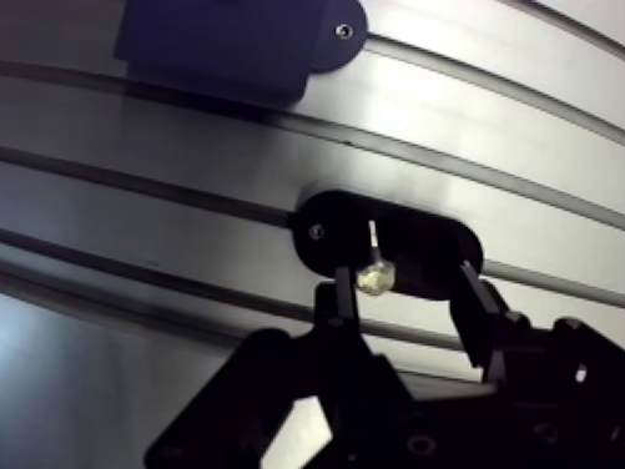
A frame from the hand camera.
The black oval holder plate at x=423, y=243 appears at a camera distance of 23.1 cm.
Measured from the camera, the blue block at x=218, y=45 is 16.0 cm away.
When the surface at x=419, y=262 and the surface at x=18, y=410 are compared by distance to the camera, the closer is the surface at x=419, y=262.
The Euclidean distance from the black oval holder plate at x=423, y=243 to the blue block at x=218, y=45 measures 13.4 cm.
